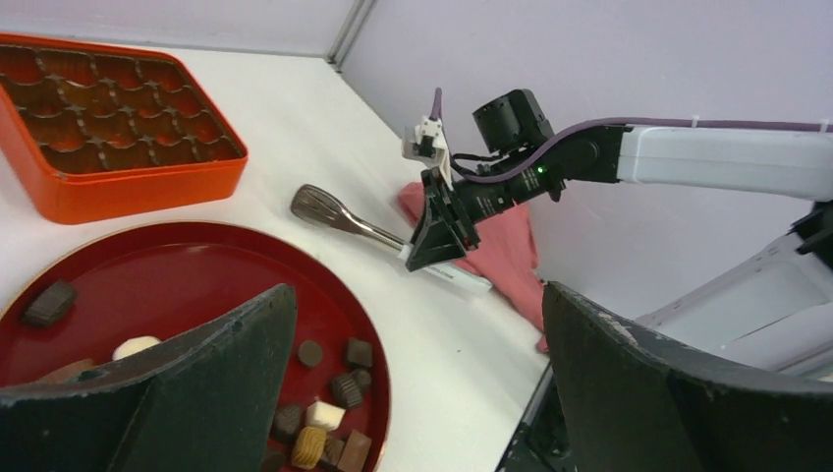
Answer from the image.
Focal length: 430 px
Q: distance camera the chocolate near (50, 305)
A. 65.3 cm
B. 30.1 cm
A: B
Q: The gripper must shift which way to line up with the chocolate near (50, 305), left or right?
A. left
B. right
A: A
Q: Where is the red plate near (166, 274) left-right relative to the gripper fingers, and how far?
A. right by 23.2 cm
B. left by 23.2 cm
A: B
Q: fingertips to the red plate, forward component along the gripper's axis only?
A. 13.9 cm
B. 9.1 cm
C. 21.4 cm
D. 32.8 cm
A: A
